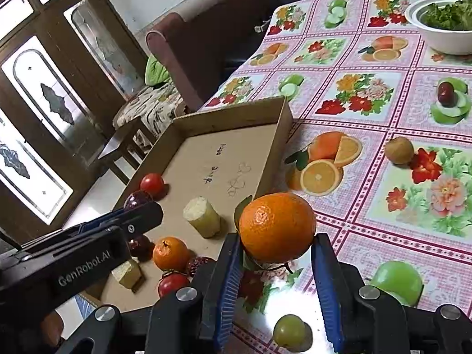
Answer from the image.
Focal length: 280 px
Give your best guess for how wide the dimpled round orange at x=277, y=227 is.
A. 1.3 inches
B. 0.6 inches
A.
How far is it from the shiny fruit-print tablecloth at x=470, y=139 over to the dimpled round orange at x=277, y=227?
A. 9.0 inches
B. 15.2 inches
A.
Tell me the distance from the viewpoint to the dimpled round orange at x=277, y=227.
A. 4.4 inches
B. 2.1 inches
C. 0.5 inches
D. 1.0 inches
A.
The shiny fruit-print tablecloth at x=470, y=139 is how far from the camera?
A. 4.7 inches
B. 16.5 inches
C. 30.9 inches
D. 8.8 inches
D.
